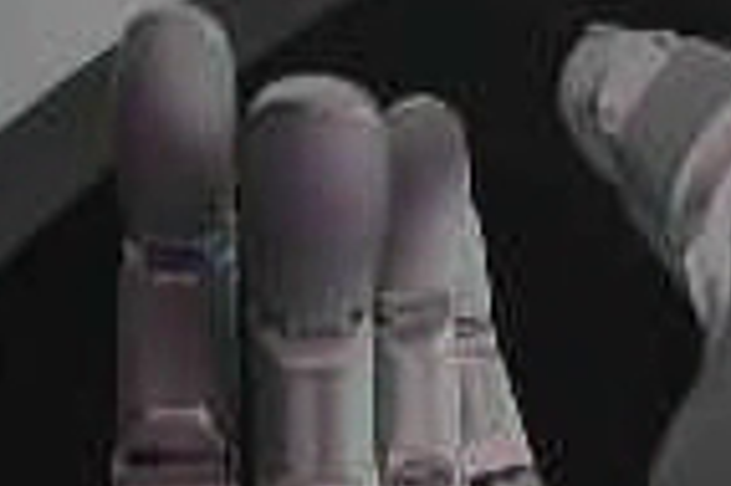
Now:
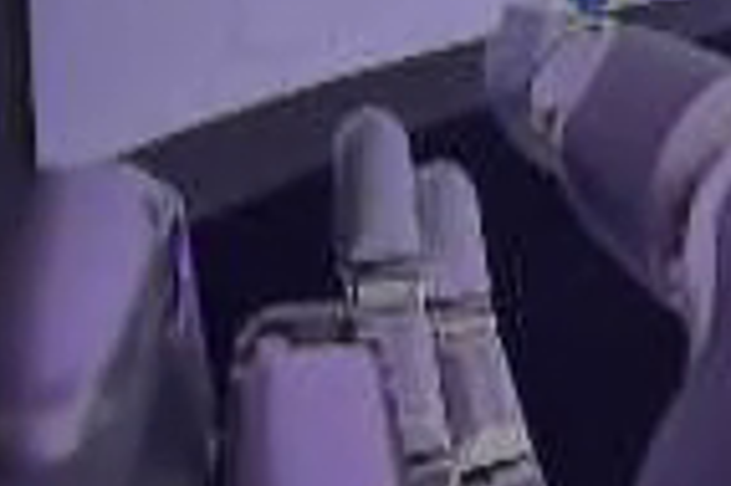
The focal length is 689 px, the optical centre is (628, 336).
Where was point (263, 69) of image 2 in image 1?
out of view
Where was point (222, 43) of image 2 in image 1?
out of view
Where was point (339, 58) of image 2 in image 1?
out of view
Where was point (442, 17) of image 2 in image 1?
out of view
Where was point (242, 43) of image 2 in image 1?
out of view
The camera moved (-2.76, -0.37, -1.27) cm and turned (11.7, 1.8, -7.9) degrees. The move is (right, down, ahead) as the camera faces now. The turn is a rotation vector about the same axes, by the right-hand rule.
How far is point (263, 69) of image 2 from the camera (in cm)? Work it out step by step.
Match in image 1: out of view, so can't triangulate
Depth ≈ 21.0 cm
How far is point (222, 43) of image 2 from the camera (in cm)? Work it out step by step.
Match in image 1: out of view, so can't triangulate
Depth ≈ 18.3 cm
